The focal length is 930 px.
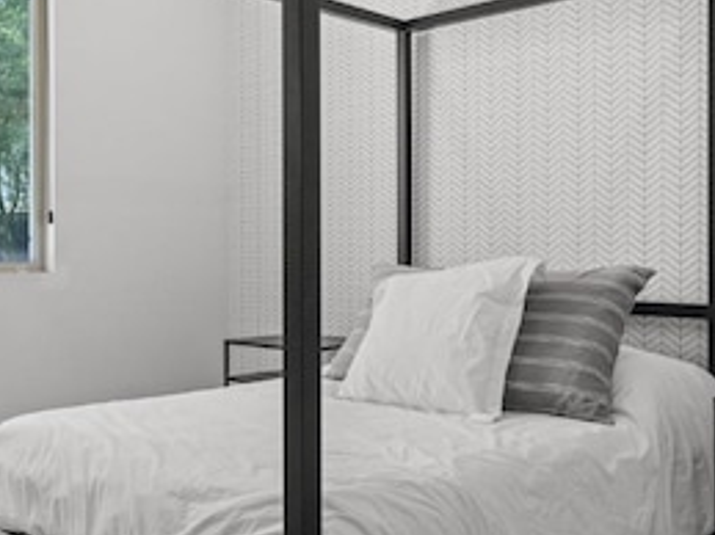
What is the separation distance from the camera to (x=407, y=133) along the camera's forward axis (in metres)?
3.61

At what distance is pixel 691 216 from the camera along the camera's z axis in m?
2.99

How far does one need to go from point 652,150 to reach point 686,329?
0.58 metres

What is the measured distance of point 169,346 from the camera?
4.26 meters

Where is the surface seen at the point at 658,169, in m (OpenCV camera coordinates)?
(0.96, -0.32, 3.05)

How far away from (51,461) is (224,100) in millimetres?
2700

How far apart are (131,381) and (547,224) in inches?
77.3

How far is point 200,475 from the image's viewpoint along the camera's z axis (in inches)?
73.5

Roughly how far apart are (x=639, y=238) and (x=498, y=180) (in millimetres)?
570

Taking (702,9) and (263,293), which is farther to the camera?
(263,293)

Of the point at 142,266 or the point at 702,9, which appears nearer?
the point at 702,9

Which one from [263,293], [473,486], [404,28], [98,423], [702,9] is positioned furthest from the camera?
[263,293]

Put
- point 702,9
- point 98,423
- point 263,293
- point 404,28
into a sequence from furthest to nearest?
point 263,293
point 404,28
point 702,9
point 98,423

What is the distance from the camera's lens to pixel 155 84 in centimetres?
420

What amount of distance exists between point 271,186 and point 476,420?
2156 millimetres

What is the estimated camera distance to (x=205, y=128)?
174 inches

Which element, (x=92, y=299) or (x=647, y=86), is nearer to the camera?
(x=647, y=86)

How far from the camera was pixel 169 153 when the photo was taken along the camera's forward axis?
426 centimetres

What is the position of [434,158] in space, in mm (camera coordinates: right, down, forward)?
(293, -423, 3631)

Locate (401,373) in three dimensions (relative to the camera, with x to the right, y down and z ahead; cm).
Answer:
(12, 29, 261)

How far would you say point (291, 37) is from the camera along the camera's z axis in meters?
1.56

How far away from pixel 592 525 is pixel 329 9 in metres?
1.99

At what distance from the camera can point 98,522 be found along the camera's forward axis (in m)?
1.92
